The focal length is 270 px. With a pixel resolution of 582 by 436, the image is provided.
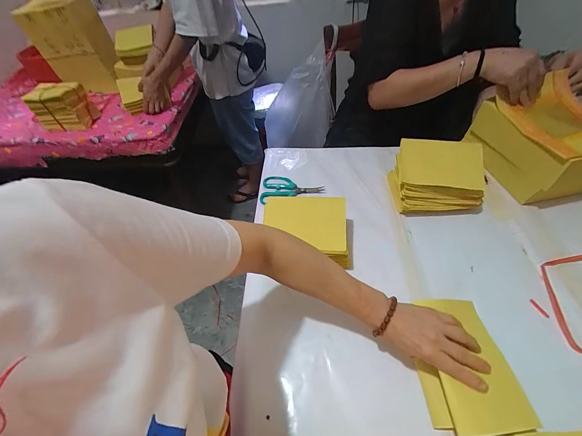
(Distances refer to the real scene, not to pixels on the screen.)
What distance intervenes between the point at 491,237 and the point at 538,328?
0.585ft

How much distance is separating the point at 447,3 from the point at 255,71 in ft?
2.546

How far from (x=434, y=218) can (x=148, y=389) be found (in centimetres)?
59.3

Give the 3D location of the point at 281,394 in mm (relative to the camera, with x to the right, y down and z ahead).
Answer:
(-14, 261, 399)

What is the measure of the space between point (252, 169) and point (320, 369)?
5.410ft

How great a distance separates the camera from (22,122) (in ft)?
3.677

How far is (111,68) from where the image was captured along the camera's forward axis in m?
1.152

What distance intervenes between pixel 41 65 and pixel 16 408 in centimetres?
176.3

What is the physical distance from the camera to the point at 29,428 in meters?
0.129

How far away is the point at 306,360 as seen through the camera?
42.4 centimetres

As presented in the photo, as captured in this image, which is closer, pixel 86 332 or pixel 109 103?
pixel 86 332

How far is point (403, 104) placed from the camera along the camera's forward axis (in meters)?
0.705

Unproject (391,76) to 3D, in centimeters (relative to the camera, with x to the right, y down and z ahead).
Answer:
(24.4, -34.6, 65.6)

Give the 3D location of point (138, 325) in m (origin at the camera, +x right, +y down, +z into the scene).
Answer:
(-0.103, 0.073, 0.181)

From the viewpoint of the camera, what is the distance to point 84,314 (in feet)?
0.519

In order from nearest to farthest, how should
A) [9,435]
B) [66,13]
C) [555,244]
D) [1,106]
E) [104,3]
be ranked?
1. [9,435]
2. [555,244]
3. [66,13]
4. [1,106]
5. [104,3]

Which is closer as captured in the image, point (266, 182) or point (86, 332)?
point (86, 332)

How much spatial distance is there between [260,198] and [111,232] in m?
0.484

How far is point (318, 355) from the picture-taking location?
0.428 meters

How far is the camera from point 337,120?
1053 mm

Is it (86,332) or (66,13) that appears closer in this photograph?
(86,332)

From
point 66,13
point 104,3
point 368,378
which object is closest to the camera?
point 368,378

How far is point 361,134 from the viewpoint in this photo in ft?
2.786
